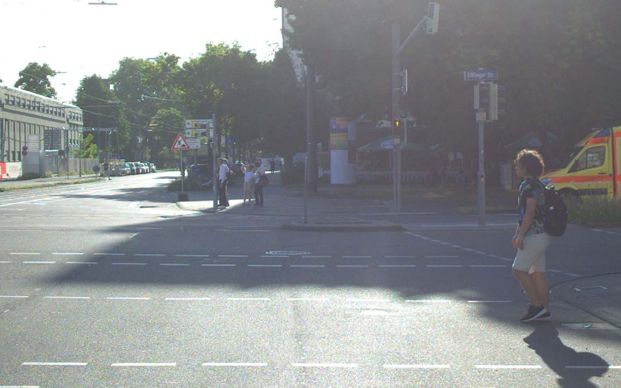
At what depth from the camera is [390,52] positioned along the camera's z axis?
4973 cm

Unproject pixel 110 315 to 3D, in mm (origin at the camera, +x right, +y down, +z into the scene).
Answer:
(-2118, 1275, 14027)

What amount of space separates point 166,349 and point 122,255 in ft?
36.6

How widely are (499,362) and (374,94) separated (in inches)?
1539

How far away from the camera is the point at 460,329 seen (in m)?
13.1

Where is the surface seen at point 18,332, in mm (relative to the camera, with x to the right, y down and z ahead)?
(-2752, 1298, 12456)

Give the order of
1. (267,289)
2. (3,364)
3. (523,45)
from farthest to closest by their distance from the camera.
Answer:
(523,45), (267,289), (3,364)

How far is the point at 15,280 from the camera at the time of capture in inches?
701

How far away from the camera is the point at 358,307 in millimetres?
15081

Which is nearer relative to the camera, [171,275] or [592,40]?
[171,275]

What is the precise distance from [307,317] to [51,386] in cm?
479

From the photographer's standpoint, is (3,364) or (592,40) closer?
(3,364)

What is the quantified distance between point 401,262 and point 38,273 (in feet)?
19.6

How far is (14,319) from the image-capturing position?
44.6 ft

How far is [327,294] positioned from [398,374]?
6.40m

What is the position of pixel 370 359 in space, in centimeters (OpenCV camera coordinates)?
(50, 136, 1092)

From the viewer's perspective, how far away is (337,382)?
32.4 feet

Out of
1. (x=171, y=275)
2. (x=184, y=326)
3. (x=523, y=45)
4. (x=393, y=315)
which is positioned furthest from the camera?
(x=523, y=45)

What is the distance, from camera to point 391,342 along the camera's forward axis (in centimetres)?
1208

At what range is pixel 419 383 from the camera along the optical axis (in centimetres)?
960

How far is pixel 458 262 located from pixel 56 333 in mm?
10359

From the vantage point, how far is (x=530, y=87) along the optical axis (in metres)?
46.2
